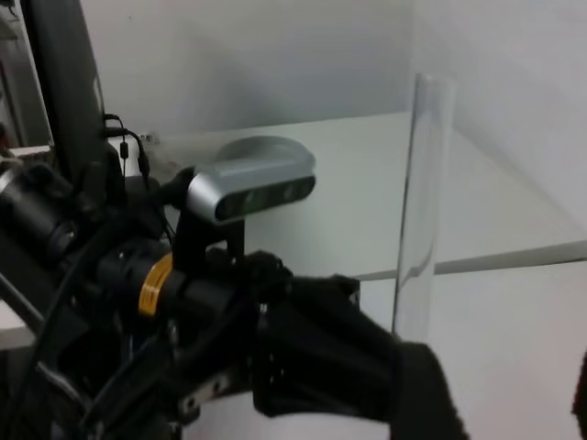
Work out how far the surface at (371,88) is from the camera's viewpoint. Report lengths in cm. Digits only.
132.7
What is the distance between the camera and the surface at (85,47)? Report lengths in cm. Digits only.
82.3
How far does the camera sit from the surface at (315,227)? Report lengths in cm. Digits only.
83.3
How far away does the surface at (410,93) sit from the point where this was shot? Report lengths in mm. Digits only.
1344
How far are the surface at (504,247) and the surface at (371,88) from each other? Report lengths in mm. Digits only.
659
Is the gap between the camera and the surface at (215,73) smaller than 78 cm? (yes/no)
No.
